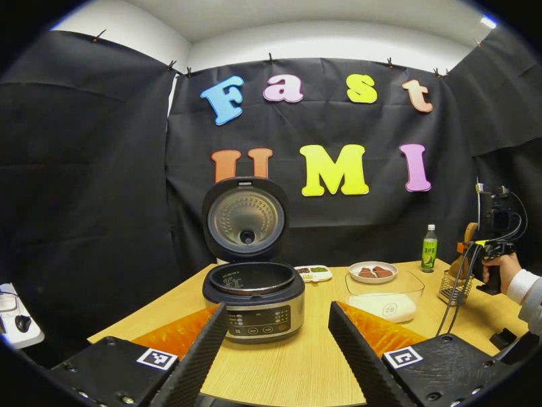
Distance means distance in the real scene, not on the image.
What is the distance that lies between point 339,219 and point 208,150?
76.3cm

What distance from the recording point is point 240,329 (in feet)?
1.109

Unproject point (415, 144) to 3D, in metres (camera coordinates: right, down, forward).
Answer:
(0.744, -0.361, 0.895)

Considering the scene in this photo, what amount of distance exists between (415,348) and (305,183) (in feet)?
3.187

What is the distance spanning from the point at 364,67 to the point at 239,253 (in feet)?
4.311

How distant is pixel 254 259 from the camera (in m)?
0.553

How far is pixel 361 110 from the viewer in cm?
95.8

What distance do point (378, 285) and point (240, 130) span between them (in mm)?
1002

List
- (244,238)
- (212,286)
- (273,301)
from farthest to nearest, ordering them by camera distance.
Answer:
(244,238), (212,286), (273,301)

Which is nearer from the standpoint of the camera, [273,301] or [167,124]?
[273,301]

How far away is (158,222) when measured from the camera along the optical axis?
98.9cm

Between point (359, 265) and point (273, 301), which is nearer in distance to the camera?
point (273, 301)

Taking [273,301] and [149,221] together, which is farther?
[149,221]

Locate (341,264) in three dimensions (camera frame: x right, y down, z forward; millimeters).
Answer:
(344, 338, 972)

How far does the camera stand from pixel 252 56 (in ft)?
3.559

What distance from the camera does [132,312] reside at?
0.723 metres

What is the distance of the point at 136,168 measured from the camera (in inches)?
34.28

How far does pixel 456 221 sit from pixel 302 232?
0.833 meters

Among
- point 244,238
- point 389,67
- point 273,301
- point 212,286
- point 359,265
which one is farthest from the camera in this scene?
point 389,67

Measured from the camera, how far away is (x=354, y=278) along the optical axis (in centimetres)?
69.0

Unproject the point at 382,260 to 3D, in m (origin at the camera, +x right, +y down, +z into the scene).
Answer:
(0.547, 0.316, 0.925)

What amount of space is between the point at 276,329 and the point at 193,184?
35.55 inches

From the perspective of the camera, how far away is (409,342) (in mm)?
69
